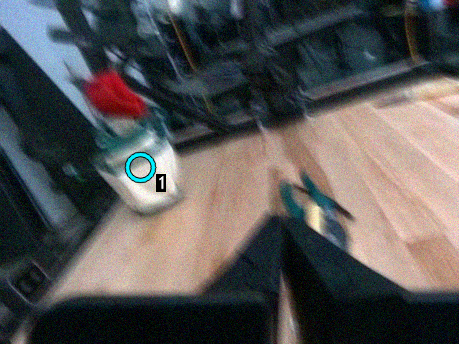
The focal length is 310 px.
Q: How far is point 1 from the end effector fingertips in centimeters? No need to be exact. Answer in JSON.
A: {"estimate_cm": 44}
